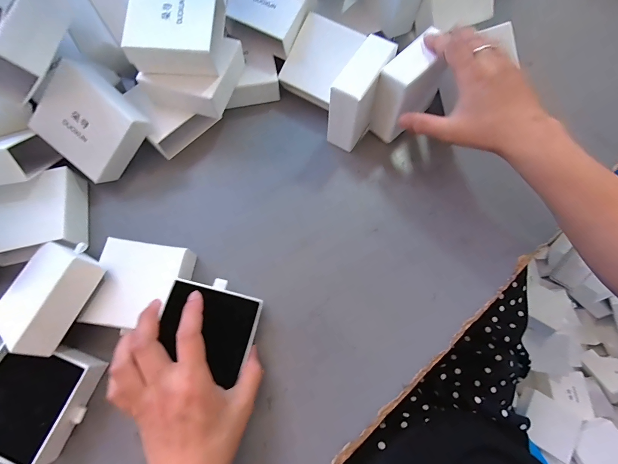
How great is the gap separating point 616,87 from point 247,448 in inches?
37.99

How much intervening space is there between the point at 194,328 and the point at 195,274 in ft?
0.327

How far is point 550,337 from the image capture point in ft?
2.019

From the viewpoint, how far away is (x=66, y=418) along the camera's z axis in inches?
10.45

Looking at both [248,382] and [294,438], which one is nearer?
[248,382]

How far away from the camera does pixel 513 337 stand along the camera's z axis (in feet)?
1.336

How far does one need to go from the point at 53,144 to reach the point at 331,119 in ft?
1.044

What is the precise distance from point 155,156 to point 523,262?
18.55 inches

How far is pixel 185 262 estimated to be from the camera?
0.307 metres

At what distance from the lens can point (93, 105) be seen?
0.309m

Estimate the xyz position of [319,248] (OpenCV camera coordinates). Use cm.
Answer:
(1.4, 2.2, 37.7)

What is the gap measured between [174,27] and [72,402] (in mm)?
380

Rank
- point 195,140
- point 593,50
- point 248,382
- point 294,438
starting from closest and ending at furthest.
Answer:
point 248,382 → point 294,438 → point 195,140 → point 593,50

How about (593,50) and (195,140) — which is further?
(593,50)

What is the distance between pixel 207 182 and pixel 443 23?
1.168 feet

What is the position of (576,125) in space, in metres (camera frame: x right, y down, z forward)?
(0.718, -0.286, 0.777)

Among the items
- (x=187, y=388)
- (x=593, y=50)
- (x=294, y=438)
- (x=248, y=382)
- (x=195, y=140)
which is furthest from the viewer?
(x=593, y=50)

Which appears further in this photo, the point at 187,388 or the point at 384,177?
the point at 384,177

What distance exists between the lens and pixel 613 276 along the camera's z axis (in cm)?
27.5

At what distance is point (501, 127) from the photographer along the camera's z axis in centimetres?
27.4

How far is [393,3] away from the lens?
1.184 ft

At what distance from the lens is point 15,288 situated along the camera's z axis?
29.1 centimetres

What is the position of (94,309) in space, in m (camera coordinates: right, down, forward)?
(-0.209, 0.076, 0.283)
